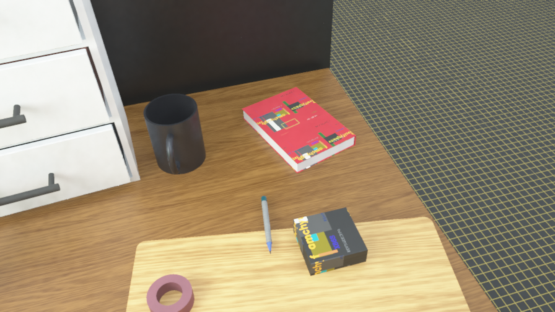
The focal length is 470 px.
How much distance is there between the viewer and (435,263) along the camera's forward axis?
0.622 m

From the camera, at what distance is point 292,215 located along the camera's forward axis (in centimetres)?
69.3

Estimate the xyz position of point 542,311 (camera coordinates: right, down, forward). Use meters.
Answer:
(0.769, 0.453, 1.368)

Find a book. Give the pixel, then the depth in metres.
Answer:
[298, 129], 0.805 metres

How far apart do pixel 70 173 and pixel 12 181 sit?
77 millimetres

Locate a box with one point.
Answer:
(329,241)

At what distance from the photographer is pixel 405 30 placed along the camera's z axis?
261.3cm

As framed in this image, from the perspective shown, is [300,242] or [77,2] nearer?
[77,2]

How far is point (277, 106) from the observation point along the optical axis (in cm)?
85.4

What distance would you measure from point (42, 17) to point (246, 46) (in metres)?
0.436

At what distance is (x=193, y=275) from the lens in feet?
2.033

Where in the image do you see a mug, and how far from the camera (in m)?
(175,134), 0.707 m

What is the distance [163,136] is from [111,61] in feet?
0.804

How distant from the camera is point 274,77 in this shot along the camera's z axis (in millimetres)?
984

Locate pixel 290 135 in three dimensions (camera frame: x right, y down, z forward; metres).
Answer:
(0.021, -0.034, 0.792)

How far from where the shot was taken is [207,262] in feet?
2.080

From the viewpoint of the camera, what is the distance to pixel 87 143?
0.665 meters

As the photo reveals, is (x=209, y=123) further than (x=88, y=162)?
Yes

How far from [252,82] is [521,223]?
1.152 metres
